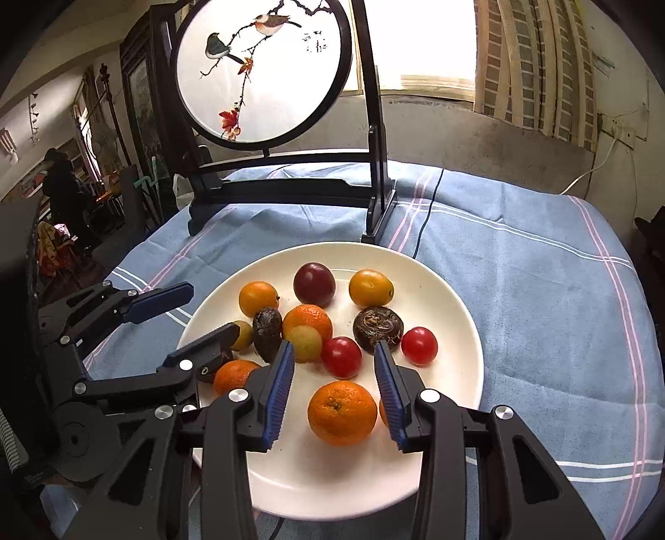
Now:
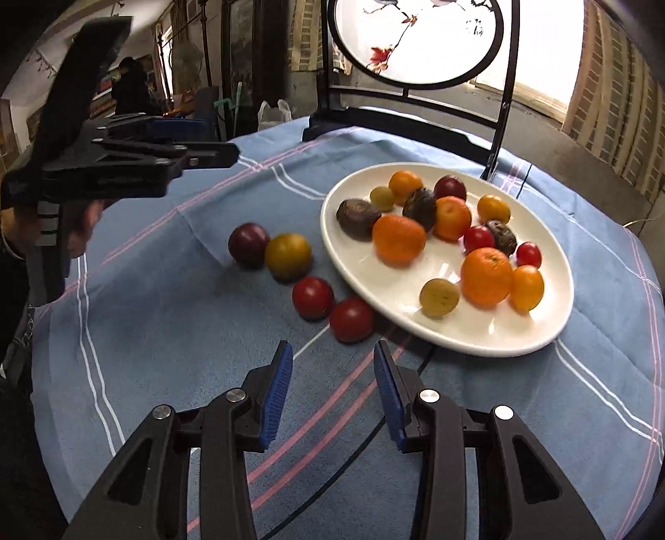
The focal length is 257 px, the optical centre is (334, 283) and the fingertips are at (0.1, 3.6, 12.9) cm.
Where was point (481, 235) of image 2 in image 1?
[340, 352]
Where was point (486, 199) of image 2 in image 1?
[359, 279]
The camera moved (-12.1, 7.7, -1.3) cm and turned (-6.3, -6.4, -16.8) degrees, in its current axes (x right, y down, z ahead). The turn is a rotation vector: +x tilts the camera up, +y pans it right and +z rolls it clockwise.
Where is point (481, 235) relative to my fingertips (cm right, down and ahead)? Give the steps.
In image 1: (340, 352)
Lens distortion: too large to triangulate
Estimated depth ~ 20.1 cm
Right of the camera ~ 13.3 cm
Down from the camera ~ -4.3 cm
Offset = (right, down, depth) - fingertips = (13.3, -4.3, 20.1) - (0.1, 3.6, 12.9) = (13.2, -7.9, 7.2) cm
Between the fingers? no
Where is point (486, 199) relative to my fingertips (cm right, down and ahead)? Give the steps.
In image 1: (359, 279)
Lens distortion: too large to triangulate
Estimated depth ~ 24.0 cm
Right of the camera ~ 17.2 cm
Down from the camera ~ -9.4 cm
Offset = (right, down, depth) - fingertips = (17.2, -9.4, 24.0) - (0.1, 3.6, 12.9) = (17.1, -13.0, 11.1) cm
Between the fingers? no
